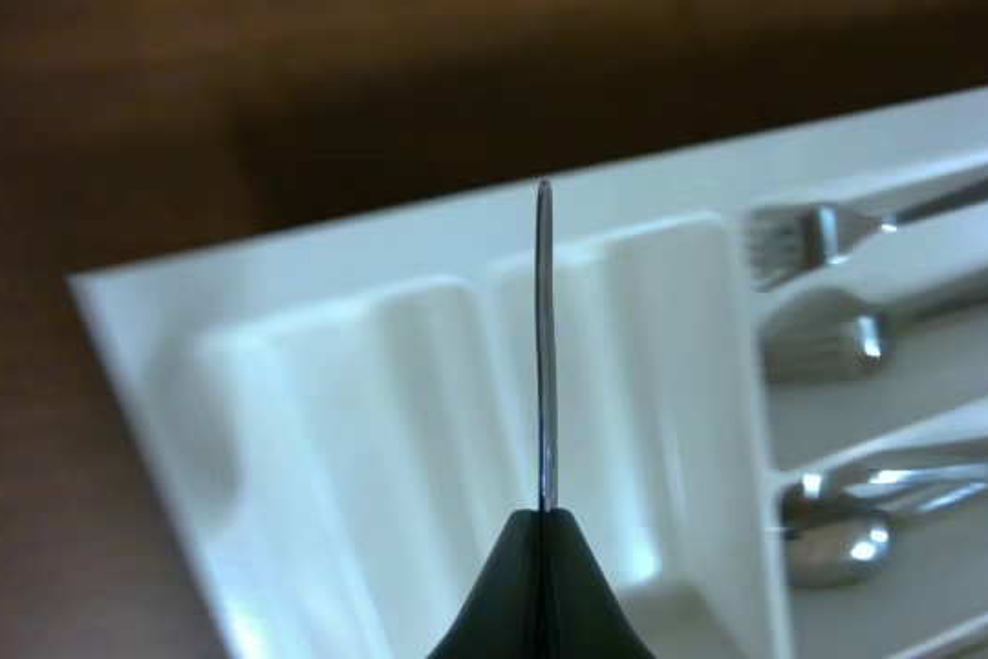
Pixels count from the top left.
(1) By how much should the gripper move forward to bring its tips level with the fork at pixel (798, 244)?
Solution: 16.7 centimeters
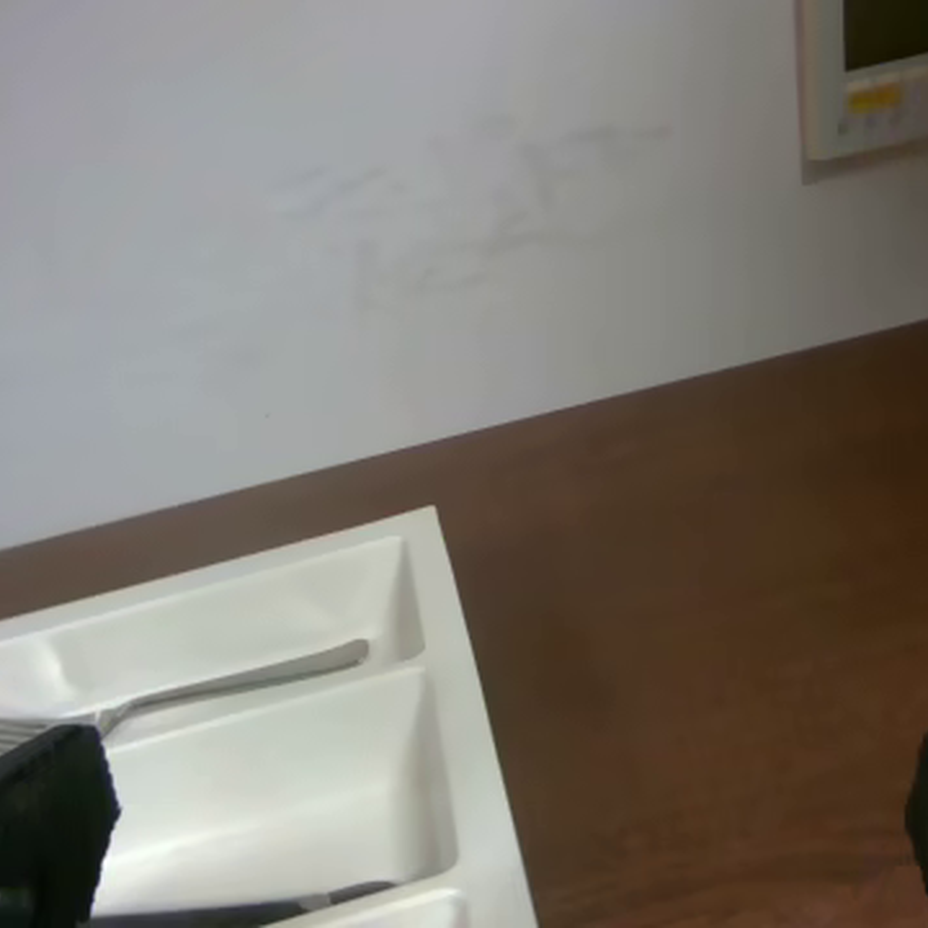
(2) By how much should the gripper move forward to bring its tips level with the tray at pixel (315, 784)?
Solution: 17.8 centimeters
